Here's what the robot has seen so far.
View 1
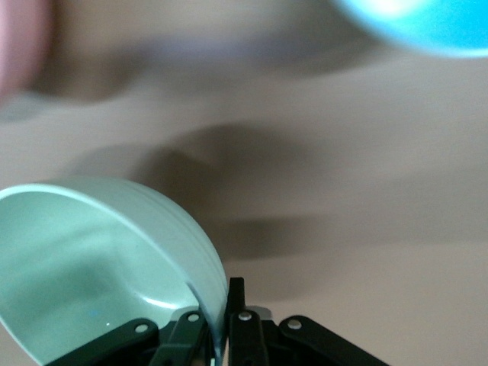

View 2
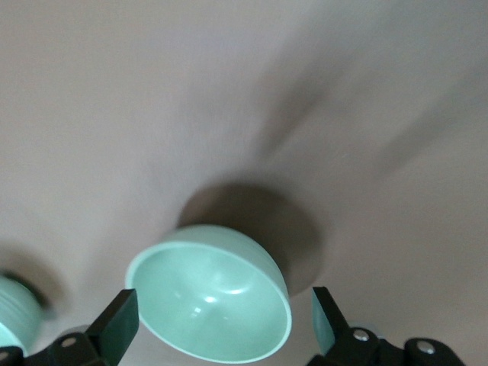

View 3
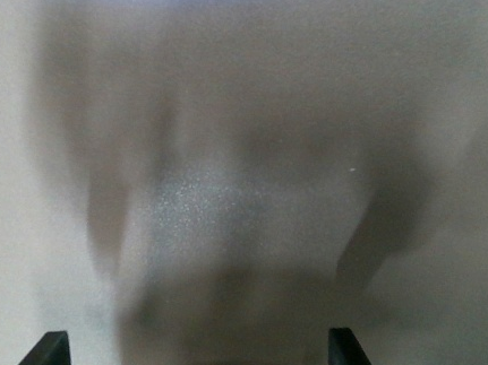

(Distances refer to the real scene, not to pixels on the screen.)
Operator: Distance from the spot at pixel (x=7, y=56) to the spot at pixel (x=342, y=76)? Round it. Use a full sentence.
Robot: A straight line from the spot at pixel (x=342, y=76) to the spot at pixel (x=7, y=56) would be 10 cm long.
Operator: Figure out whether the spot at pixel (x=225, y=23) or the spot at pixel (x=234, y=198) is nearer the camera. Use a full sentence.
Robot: The nearer to the camera, of the spot at pixel (x=234, y=198) and the spot at pixel (x=225, y=23), is the spot at pixel (x=225, y=23).
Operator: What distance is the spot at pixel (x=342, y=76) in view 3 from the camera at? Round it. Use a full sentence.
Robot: As far as I can tell, the spot at pixel (x=342, y=76) in view 3 is 13 cm from the camera.
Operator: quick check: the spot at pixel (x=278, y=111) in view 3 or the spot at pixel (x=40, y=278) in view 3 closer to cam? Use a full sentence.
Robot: From the camera's viewpoint, the closer of the spot at pixel (x=278, y=111) in view 3 and the spot at pixel (x=40, y=278) in view 3 is the spot at pixel (x=278, y=111) in view 3.
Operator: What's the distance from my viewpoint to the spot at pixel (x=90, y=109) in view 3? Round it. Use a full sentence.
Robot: Looking through the camera, the spot at pixel (x=90, y=109) in view 3 is about 13 cm away.
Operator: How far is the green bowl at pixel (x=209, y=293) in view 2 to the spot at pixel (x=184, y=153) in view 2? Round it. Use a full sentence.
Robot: A straight line from the green bowl at pixel (x=209, y=293) in view 2 to the spot at pixel (x=184, y=153) in view 2 would be 14 cm long.
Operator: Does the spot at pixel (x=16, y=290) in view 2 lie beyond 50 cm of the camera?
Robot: No
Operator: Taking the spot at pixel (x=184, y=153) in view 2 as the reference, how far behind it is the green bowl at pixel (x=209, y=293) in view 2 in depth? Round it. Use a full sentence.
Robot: Relative to the camera, the green bowl at pixel (x=209, y=293) in view 2 is deeper than the spot at pixel (x=184, y=153) in view 2 by 5 cm.
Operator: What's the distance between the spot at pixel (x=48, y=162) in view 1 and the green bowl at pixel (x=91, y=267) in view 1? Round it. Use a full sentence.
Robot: The vector from the spot at pixel (x=48, y=162) in view 1 to the green bowl at pixel (x=91, y=267) in view 1 has a length of 8 cm.
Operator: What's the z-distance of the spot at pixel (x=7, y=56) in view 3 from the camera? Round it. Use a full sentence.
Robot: Seen from the camera, the spot at pixel (x=7, y=56) in view 3 lies at a depth of 13 cm.
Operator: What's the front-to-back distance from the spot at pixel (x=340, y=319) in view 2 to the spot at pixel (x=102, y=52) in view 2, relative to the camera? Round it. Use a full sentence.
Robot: The spot at pixel (x=102, y=52) in view 2 is more remote from the camera than the spot at pixel (x=340, y=319) in view 2 by 9 cm.
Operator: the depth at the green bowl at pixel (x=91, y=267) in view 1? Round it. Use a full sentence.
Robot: The camera sees the green bowl at pixel (x=91, y=267) in view 1 at a depth of 18 cm.
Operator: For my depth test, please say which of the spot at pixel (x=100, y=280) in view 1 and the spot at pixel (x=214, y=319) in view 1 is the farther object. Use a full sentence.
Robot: Seen from the camera, of the spot at pixel (x=100, y=280) in view 1 and the spot at pixel (x=214, y=319) in view 1 the further one is the spot at pixel (x=100, y=280) in view 1.
